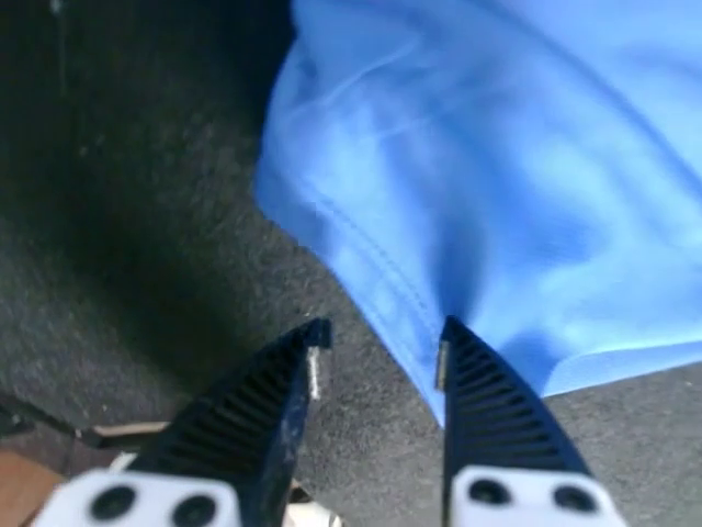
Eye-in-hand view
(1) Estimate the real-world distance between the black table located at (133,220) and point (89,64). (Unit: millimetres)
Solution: 45 mm.
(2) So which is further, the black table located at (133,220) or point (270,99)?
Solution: The black table located at (133,220).
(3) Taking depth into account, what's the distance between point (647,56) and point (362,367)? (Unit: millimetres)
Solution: 122 mm.
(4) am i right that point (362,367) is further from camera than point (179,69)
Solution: Yes.
